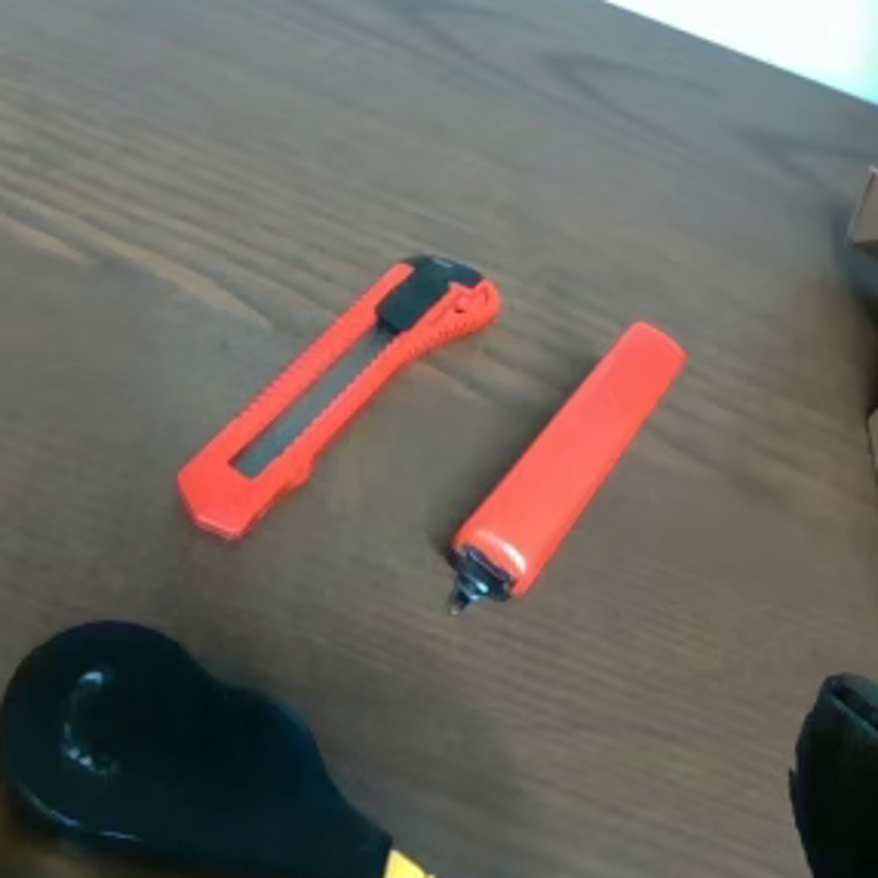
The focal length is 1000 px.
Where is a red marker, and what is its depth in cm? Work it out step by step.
Pixel: (563, 458)
Edges: (544, 431), (603, 480)
Span in the image = √((603 − 544)² + (480 − 431)²) = 77 px
Physical span ≈ 2.1 cm
Depth = focal length × physical span ÷ span in the image = 1000 × 2.1 ÷ 77 = 27.3 cm
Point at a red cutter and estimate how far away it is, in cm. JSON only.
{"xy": [333, 388], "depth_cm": 29.5}
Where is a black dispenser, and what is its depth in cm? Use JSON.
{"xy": [164, 759], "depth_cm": 20.5}
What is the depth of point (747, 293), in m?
0.409
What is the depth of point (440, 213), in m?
0.387
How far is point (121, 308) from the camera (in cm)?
30.8
